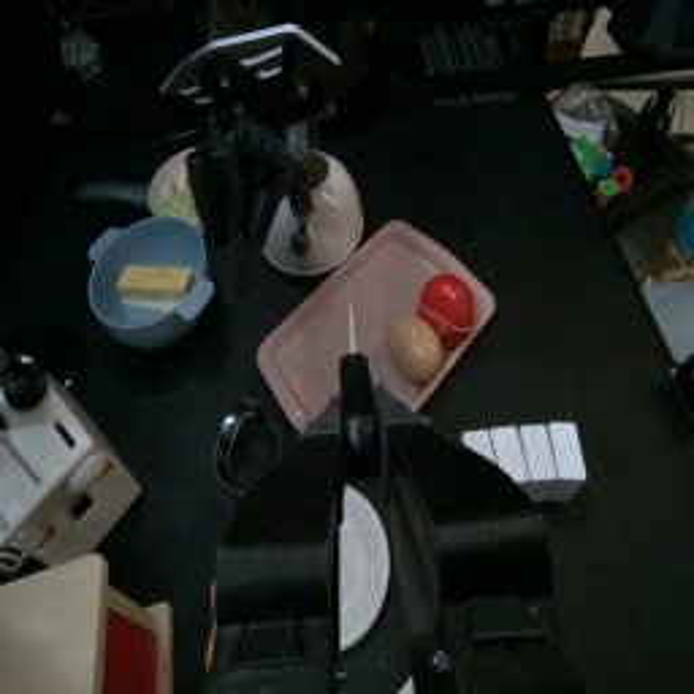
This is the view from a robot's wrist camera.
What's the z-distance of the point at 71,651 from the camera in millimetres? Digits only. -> 220
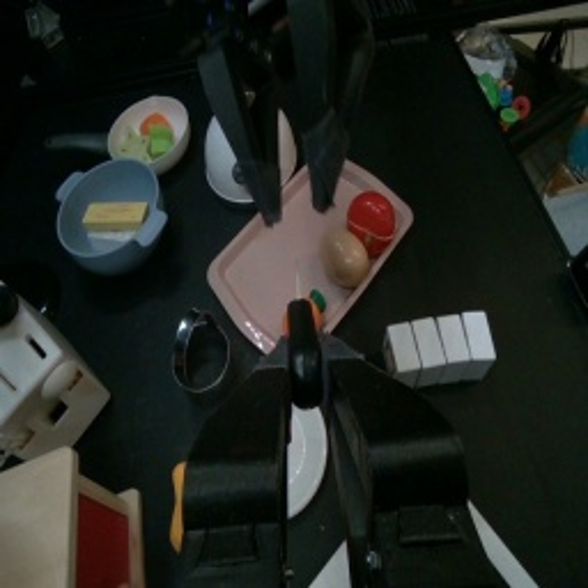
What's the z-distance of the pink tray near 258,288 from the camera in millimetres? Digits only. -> 413
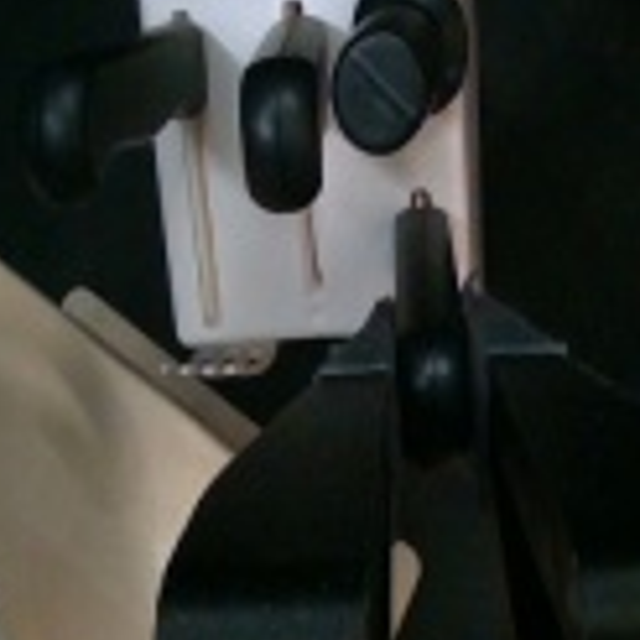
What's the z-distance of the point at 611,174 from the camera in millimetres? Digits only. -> 285
